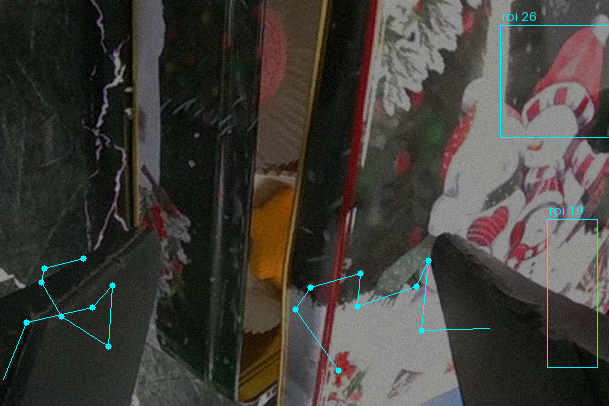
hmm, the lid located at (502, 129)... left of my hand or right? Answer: Right, as far as I can tell.
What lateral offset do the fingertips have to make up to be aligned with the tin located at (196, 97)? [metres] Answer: Roughly 0.031 m to the left for the tin located at (196, 97).
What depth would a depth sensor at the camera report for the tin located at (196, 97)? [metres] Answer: About 0.181 m.
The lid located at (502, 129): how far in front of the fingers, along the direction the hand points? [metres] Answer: About 0.041 m along the axis.
